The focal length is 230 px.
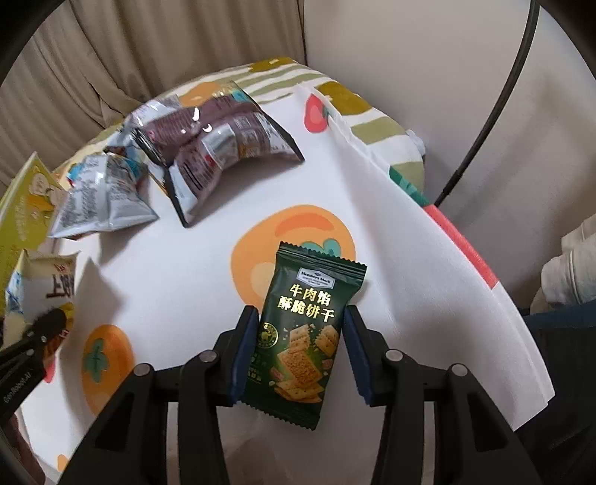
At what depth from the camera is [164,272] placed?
0.161 metres

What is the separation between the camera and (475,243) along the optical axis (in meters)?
0.561

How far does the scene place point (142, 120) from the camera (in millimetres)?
164

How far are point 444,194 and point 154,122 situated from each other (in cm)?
54.3

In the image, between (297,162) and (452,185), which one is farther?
(452,185)

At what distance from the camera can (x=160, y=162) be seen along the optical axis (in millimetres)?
165

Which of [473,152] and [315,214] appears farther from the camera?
[473,152]

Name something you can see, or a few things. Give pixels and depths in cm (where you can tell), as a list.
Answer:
- dark green biscuit packet (304, 335): 10.7 cm
- thin black cable (498, 106)

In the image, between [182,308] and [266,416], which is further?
[182,308]

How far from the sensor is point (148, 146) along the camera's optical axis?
0.154m

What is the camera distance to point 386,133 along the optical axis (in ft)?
1.503

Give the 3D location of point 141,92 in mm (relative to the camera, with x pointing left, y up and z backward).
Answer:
(853, 874, -770)

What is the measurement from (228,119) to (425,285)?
0.181m

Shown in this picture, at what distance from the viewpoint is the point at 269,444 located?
3.99 inches

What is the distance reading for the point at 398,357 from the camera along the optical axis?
0.071 meters

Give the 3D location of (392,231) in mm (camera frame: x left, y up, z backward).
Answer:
(-59, 15, -136)

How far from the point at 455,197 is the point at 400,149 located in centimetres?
29.9

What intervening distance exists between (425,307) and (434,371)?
2.27 inches
